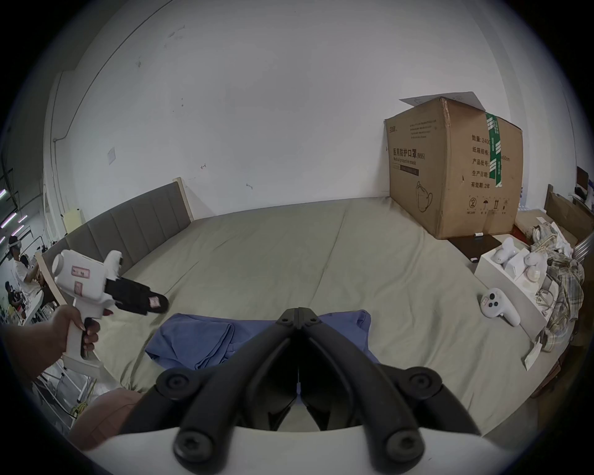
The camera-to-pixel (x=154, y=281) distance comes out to 53.4 cm.
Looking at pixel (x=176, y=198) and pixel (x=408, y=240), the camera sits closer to pixel (x=408, y=240).
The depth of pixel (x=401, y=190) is 81.2 cm.
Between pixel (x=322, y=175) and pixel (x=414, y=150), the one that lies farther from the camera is pixel (x=322, y=175).
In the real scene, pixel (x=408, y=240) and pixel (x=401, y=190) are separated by 42.2 cm, point to point.
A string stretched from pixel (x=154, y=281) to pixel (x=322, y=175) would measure 105.2 cm.
